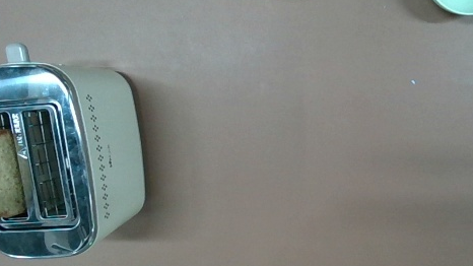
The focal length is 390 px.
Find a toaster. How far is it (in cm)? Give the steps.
Position in the image: (71, 118)
Edge pixels: (43, 63), (73, 255)
Size in the image = sqrt((73 - 43)**2 + (255 - 63)**2) = 194 px
Physical size ~ 24.7 cm
Depth = focal length * physical size / size in the image = 390 * 24.7 / 194 = 49.7 cm
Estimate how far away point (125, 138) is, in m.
0.591
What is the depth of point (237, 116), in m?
0.646
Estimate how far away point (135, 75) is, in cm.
64.2
